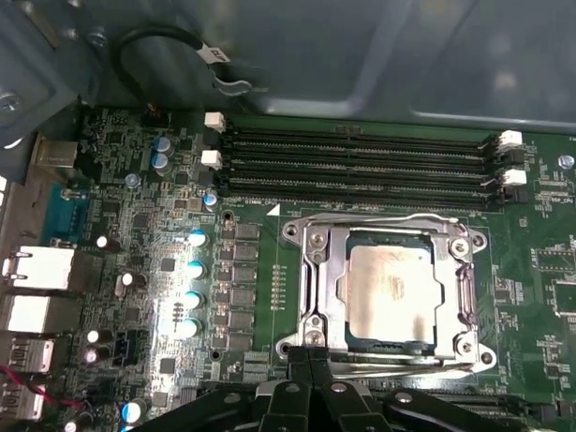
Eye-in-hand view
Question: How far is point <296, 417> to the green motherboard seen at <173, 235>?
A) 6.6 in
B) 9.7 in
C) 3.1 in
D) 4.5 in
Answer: D

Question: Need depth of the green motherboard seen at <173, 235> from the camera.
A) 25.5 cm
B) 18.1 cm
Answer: B

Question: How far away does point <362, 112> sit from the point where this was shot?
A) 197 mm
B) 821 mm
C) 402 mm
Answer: A

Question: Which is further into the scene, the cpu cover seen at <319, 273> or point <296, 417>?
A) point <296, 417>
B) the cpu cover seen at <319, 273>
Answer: B

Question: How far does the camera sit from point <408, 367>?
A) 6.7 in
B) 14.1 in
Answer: A

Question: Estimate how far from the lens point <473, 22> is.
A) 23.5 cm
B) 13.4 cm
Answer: B

